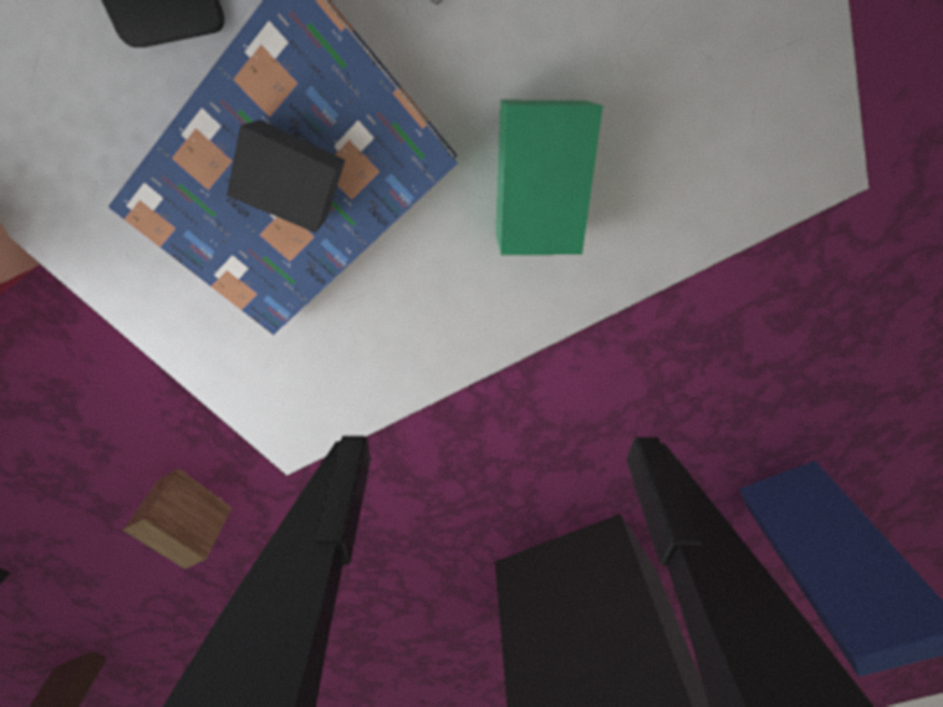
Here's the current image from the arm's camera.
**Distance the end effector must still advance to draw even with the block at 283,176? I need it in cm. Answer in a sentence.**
Looking down the gripper's axis, the fingertips are behind the block at 283,176 by 21.1 cm.

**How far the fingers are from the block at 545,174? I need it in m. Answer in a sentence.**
Right now, the block at 545,174 is 0.236 m from the gripper tips.

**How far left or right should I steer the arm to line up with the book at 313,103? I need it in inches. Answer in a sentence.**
Compared with the fingertips, the book at 313,103 sits off to the side by 4.2 in to the left.

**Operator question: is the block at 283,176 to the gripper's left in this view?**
Yes.

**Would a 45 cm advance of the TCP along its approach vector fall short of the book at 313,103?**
No.

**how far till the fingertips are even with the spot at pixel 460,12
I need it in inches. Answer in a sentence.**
The remaining forward travel before the fingers are even with the spot at pixel 460,12 is 11.4 in.

